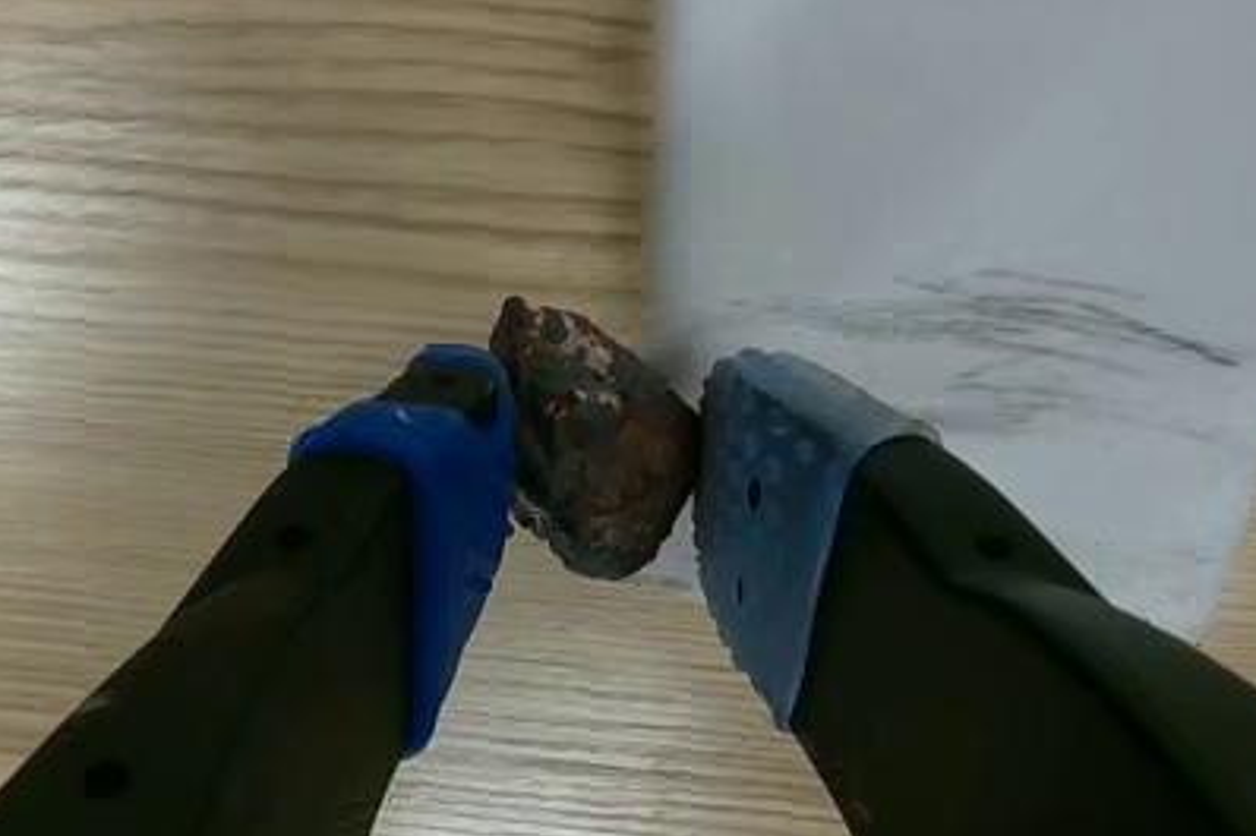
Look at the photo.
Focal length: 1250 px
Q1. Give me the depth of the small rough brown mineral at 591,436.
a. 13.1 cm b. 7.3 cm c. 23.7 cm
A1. a. 13.1 cm

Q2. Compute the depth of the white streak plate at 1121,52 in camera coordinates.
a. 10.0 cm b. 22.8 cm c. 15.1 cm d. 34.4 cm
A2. a. 10.0 cm

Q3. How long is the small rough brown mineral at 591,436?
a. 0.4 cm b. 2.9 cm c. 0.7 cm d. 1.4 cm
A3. b. 2.9 cm

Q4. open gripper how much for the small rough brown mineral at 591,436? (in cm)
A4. 2.0 cm.

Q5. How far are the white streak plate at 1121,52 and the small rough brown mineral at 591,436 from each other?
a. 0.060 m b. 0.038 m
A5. a. 0.060 m

